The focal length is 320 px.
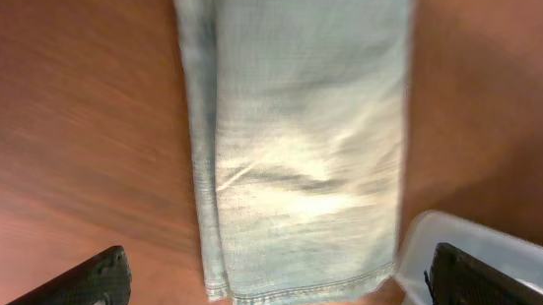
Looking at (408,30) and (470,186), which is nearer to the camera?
(408,30)

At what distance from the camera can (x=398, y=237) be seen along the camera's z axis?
11.22 inches

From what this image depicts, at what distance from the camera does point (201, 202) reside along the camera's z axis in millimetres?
235

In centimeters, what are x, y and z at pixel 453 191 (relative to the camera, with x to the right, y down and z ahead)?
(17.1, 3.7, 29.3)

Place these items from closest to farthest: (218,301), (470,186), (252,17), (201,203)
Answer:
(252,17), (201,203), (218,301), (470,186)

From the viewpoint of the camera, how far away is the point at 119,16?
21.4 centimetres

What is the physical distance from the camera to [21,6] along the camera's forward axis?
7.92 inches

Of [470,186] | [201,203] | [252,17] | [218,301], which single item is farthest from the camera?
[470,186]

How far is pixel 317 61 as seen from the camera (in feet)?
0.741

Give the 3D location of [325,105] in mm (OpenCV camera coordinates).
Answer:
(40, -34, 233)

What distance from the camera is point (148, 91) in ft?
0.735

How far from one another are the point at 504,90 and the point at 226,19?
0.862 feet

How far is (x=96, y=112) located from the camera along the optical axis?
218mm

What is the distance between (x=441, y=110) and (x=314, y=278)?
0.184 metres

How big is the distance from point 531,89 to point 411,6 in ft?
0.512

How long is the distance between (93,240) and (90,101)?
0.319 feet

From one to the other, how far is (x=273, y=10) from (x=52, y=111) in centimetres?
16.0

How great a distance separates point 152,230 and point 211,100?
4.12 inches

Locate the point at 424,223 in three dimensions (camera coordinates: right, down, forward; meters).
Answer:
(0.133, 0.062, 0.273)

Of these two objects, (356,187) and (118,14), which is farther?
(356,187)

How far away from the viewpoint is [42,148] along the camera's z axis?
21.5 centimetres

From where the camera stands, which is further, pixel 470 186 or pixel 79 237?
pixel 470 186

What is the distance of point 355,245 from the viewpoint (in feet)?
0.869
